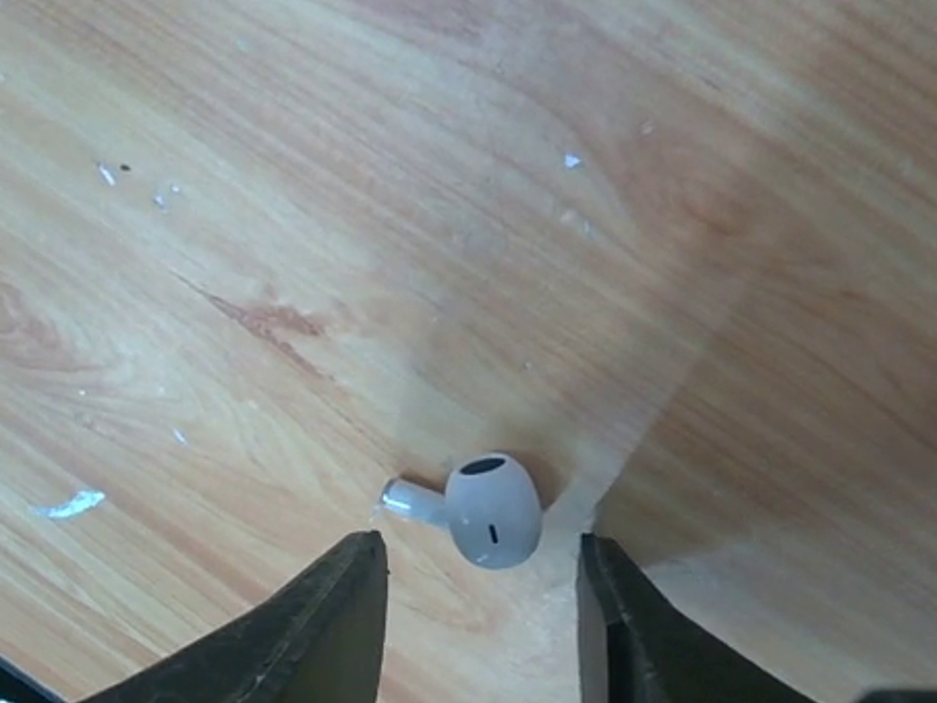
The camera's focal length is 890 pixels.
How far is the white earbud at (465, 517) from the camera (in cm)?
15.3
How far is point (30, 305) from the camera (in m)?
0.177
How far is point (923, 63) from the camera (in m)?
0.091
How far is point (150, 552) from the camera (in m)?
0.214
